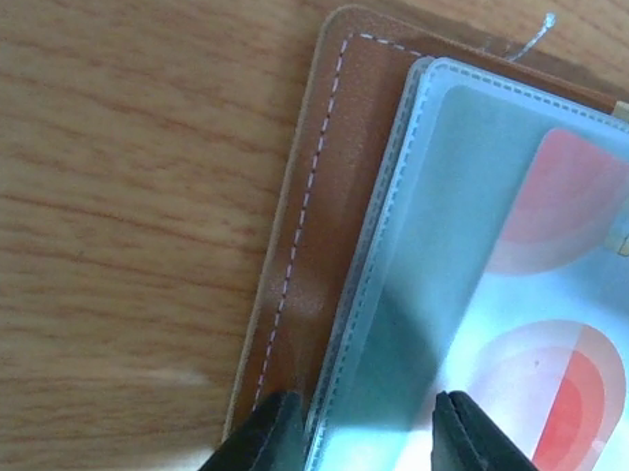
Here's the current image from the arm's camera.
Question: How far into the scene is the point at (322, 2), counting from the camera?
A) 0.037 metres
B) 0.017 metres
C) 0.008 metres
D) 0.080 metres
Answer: D

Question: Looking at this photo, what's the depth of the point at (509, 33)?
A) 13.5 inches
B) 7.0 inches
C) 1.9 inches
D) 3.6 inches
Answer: D

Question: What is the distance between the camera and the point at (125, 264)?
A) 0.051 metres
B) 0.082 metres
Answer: B

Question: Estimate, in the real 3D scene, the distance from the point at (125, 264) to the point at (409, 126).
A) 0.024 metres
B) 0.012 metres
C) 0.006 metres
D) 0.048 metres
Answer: D

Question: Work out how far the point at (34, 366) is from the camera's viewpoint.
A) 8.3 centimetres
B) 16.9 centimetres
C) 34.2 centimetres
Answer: A

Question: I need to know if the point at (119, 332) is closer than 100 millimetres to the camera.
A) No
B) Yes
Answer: B

